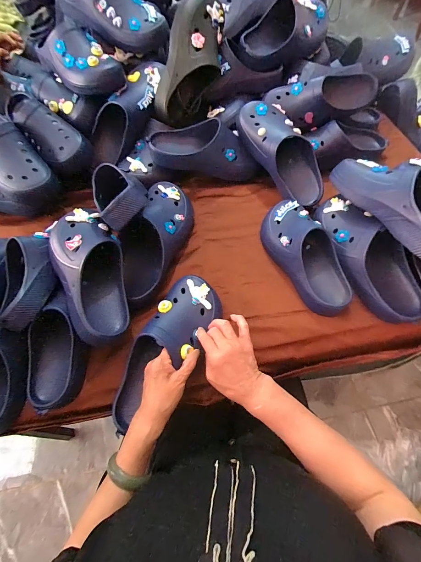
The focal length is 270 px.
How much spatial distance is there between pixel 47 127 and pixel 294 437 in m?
0.834

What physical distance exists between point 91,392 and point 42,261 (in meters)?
0.254

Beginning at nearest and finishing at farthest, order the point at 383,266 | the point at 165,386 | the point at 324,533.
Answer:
1. the point at 324,533
2. the point at 165,386
3. the point at 383,266

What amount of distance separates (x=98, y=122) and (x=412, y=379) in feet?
4.420

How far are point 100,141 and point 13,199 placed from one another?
255 millimetres

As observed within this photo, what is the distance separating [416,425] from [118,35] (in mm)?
1502

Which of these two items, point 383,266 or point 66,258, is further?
point 383,266

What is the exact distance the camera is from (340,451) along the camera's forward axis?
1.182 ft

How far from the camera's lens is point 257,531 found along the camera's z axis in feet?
0.760

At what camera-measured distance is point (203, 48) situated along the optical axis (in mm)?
619

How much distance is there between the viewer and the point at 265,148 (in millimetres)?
595

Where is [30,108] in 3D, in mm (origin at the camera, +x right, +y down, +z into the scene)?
(-417, -401, 627)

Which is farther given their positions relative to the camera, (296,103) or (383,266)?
(296,103)

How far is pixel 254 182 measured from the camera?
2.299 ft

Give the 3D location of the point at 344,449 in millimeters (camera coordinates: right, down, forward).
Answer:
(179, 225, 362)

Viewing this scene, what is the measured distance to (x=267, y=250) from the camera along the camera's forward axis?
1.900 ft

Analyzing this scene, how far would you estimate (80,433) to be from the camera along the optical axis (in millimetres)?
989

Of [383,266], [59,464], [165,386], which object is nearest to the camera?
[165,386]

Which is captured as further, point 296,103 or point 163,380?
point 296,103

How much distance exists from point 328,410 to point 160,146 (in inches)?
40.64

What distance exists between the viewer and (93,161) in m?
0.678

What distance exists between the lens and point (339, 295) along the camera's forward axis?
0.503m

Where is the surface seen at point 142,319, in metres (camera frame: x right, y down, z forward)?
(-0.133, 0.076, 0.531)
